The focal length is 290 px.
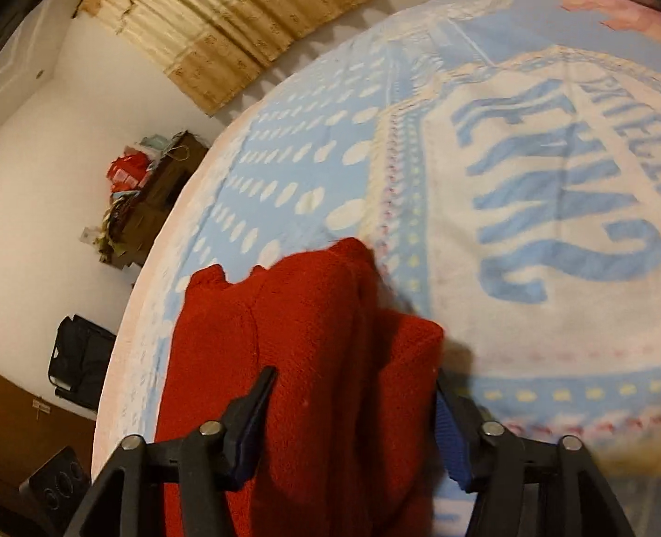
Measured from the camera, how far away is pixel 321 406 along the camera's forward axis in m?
0.085

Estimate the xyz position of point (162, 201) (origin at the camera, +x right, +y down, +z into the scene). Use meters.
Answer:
(-1.231, -0.517, 1.806)

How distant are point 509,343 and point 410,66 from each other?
0.328 metres

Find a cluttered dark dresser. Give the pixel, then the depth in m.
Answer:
(155,186), 1.774 m

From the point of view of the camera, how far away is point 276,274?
133 mm

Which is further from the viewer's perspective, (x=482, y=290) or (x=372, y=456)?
(x=482, y=290)

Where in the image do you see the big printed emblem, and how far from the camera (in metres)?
(561,200), 0.097 metres

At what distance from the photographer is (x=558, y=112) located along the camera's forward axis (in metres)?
0.116

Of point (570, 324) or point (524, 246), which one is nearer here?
point (570, 324)

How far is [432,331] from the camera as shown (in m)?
0.101

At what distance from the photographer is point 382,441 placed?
8.6cm

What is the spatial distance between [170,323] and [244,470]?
341 millimetres

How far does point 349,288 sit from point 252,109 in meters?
1.087

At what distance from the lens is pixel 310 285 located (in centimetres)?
10.9

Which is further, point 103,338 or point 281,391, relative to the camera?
point 103,338

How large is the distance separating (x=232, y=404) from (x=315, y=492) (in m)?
0.039

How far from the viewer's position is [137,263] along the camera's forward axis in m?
1.743

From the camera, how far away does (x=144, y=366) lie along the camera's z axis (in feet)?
1.208

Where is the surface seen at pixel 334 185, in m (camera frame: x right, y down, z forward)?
(0.003, -0.065, 0.217)
